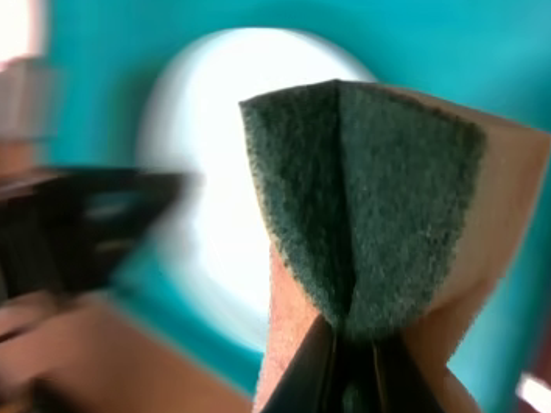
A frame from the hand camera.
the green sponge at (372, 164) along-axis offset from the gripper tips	0.5 cm.
